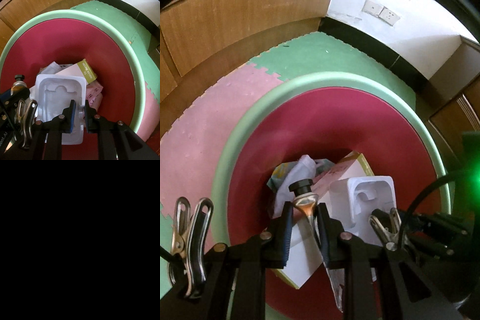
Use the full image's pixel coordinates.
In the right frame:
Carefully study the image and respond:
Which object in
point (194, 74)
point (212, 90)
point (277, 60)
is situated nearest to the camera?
point (194, 74)

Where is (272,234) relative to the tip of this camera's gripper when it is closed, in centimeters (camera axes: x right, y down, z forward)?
(-1.3, 0.3, -4.9)

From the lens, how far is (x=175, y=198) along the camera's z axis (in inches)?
9.60

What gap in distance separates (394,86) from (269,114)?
755 millimetres

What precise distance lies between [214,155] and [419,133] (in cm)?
41.8

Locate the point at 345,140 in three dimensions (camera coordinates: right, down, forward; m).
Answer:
(0.037, -0.027, 0.217)

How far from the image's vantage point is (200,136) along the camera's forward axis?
0.316m

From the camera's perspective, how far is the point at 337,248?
7.2 cm

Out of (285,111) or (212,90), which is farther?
(212,90)

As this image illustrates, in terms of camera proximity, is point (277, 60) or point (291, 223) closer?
point (291, 223)

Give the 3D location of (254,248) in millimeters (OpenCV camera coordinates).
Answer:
(-33, 46, 63)

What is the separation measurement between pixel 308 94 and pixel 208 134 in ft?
1.152

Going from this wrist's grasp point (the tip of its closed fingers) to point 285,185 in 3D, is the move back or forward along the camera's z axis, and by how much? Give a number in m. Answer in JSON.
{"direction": "forward", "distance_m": 0.061}

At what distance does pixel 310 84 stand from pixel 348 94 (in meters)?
0.046

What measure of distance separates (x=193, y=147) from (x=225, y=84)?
0.244 m

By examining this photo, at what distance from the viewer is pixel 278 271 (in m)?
0.078

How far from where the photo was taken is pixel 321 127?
18.7cm

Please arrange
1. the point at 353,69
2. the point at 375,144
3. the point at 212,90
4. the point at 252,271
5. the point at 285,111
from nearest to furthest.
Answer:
the point at 252,271
the point at 285,111
the point at 375,144
the point at 212,90
the point at 353,69

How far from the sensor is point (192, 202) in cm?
25.8

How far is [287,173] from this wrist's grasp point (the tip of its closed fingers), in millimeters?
82

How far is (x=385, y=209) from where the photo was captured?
0.160 meters

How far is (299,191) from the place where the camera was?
0.388 ft

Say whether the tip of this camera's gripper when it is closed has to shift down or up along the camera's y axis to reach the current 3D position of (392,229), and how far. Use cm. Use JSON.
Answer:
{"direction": "down", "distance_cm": 2.6}

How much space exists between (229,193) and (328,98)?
12.2 cm

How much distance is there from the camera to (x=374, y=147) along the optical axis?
210 mm

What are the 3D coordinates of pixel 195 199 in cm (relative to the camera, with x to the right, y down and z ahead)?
(-29.8, 9.3, 26.5)

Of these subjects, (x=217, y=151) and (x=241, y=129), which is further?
(x=217, y=151)
